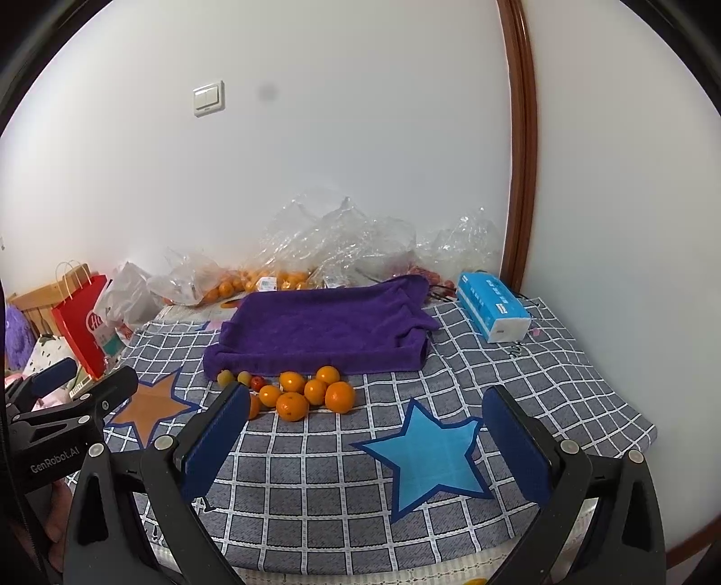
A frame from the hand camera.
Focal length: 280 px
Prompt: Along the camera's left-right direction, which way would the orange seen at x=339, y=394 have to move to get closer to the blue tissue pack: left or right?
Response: right

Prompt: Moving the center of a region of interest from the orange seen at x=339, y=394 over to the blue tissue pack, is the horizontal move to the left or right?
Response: right

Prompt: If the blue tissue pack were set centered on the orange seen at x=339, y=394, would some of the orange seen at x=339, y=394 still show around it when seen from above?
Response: no

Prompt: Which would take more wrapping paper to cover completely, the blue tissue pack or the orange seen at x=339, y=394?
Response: the blue tissue pack

